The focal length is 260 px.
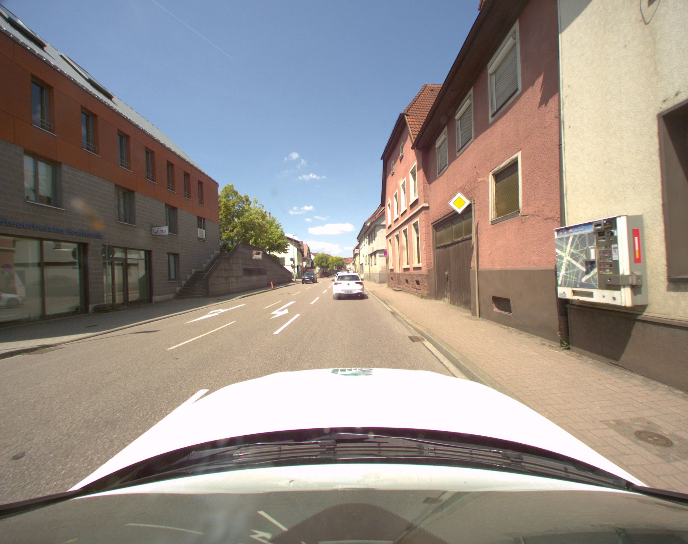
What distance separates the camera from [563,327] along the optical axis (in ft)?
13.4

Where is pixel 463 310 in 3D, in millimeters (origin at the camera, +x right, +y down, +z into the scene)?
(3627, 1228, 8113)

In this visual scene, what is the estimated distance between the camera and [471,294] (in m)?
7.08

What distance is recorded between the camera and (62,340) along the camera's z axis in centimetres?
683

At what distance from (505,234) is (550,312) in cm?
198

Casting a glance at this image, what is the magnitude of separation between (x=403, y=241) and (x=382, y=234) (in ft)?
34.1

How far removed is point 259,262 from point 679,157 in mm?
27511

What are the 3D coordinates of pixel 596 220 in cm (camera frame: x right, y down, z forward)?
(298, -59, 310)

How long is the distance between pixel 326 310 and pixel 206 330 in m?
4.36

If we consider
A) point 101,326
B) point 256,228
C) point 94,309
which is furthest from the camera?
point 256,228

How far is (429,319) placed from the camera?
729 centimetres

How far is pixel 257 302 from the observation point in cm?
1439

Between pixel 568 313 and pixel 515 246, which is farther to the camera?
pixel 515 246

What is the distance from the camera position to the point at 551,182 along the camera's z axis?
4438 millimetres

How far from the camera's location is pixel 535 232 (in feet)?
15.8

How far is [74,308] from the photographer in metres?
10.8

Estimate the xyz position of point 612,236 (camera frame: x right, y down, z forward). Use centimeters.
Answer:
(299, -38, 292)

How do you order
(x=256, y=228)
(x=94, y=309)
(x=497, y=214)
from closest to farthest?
(x=497, y=214), (x=94, y=309), (x=256, y=228)

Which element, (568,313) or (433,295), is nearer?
(568,313)

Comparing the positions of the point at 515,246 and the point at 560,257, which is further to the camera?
the point at 515,246

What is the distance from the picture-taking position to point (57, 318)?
9.89 meters

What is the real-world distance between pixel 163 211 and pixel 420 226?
1518 cm

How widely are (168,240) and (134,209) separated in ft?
9.23
